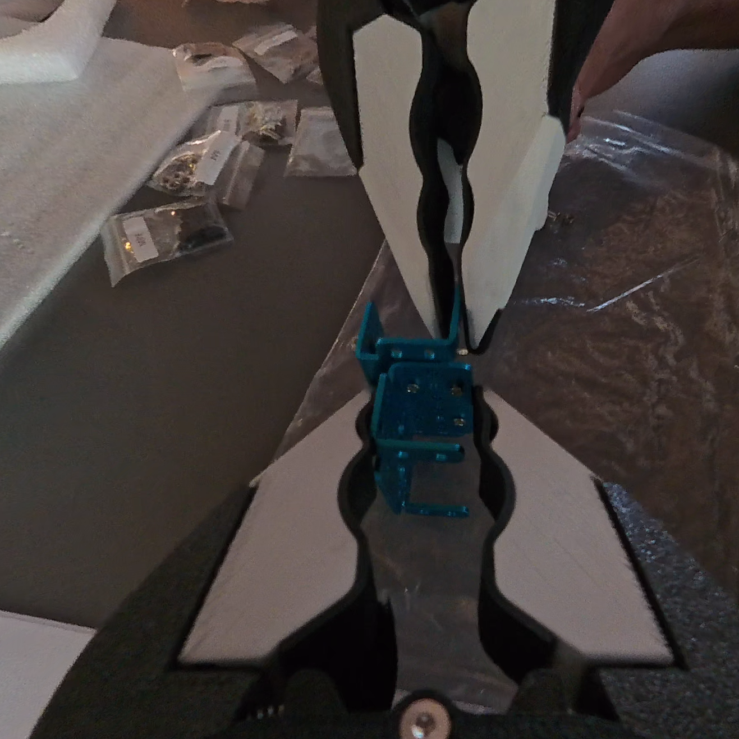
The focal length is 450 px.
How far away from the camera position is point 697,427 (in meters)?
0.16

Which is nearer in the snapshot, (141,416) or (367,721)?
(367,721)

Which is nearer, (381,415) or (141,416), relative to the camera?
(381,415)

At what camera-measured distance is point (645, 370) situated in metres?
0.18

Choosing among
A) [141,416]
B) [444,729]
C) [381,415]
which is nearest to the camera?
[444,729]

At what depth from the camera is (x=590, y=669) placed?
53 mm

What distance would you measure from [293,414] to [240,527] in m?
0.11

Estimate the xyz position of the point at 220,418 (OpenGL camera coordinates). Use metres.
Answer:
(-0.060, -0.023, -0.198)

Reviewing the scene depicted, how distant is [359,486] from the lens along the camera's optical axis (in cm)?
9.9

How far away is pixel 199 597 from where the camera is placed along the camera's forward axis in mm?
70

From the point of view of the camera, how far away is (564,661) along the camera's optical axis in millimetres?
55

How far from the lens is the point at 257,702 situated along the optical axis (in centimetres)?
5.7

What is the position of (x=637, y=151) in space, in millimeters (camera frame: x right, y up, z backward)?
(149, 118, -252)

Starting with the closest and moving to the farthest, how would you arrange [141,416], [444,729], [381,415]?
1. [444,729]
2. [381,415]
3. [141,416]

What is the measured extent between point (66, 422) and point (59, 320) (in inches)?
2.25

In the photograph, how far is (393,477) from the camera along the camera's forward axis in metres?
0.14

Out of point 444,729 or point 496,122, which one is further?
point 496,122

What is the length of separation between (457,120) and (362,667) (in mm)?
189

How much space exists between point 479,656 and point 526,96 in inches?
6.60

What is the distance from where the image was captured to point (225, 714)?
2.09 inches

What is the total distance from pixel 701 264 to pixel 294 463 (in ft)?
0.71

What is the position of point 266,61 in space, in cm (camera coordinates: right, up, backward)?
(-6.1, 19.0, -33.2)
